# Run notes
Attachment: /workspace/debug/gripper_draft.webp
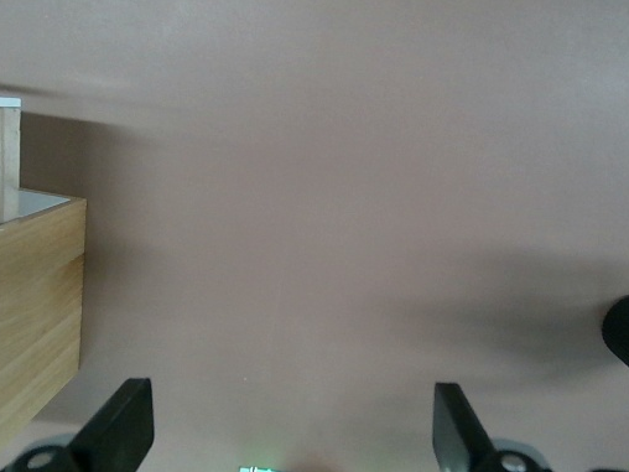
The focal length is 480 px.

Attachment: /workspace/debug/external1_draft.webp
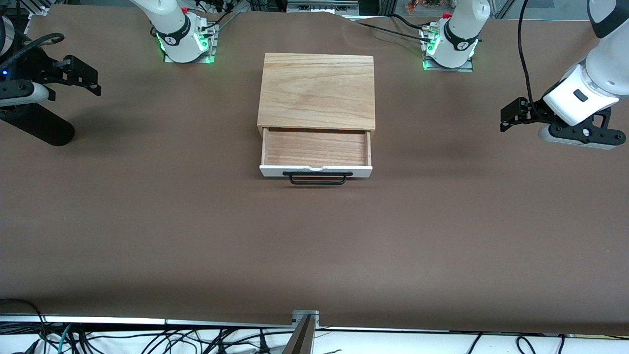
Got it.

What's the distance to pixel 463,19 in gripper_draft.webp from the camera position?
Its depth is about 54.3 cm.

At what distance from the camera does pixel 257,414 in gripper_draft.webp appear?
About 70.2 cm from the camera.

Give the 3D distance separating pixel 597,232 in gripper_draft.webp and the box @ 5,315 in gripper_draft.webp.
Close to 69.5 cm.

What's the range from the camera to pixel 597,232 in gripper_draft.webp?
Its depth is about 60.4 cm.

